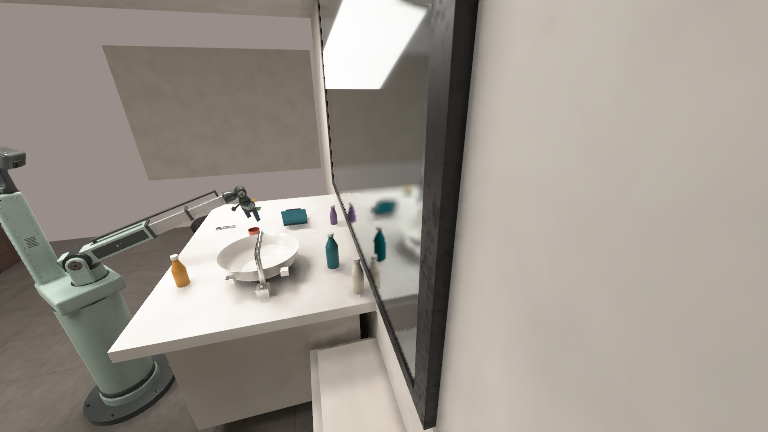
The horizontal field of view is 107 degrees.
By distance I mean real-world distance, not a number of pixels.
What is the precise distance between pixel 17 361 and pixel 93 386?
788 mm

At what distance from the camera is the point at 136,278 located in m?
3.090

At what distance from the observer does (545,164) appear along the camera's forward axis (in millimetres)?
315

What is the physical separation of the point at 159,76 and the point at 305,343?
7045mm

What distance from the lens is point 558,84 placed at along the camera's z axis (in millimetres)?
287

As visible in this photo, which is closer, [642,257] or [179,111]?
[642,257]

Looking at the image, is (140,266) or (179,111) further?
(179,111)

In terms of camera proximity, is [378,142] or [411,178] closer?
[411,178]

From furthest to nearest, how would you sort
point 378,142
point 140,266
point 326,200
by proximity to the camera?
point 140,266
point 326,200
point 378,142

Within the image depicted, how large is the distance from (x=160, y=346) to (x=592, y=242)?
154.9cm

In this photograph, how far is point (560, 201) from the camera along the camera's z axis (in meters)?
0.301

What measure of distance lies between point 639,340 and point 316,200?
2644 mm

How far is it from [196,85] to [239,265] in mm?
6281

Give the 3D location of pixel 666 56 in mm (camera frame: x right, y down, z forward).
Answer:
(199, -112, 202)

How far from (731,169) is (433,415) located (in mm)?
793

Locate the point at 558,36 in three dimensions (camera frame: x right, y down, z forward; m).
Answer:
(0.172, -0.177, 0.281)

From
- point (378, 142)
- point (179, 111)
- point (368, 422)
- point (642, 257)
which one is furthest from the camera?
point (179, 111)

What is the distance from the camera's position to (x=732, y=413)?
18.9 cm

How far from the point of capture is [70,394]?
1.901 m

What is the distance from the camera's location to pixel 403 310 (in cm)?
84.2

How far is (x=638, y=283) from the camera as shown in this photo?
23.6 centimetres

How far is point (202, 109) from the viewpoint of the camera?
6326 millimetres

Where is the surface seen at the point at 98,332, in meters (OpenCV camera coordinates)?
(-1.603, 0.654, 1.604)
